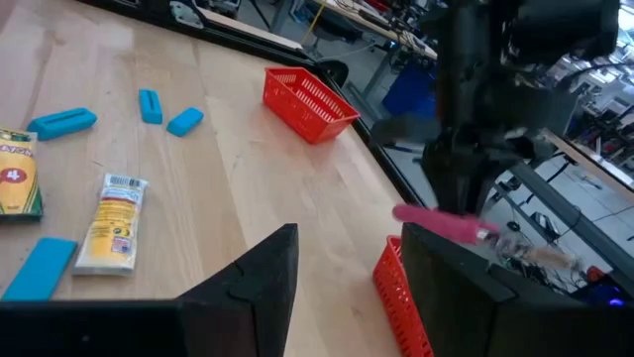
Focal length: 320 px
- What is the vector from the point where the gripper's fingertips close together to the yellow packet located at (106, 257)? Camera axes: x right, y down, z forward. Unit: centimetres.
= (-17.1, 3.9, 13.1)
